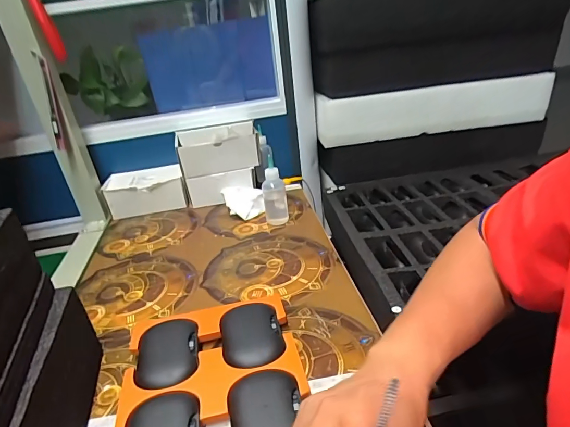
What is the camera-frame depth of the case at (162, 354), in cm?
37.2
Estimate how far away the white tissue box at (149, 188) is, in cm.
70.8
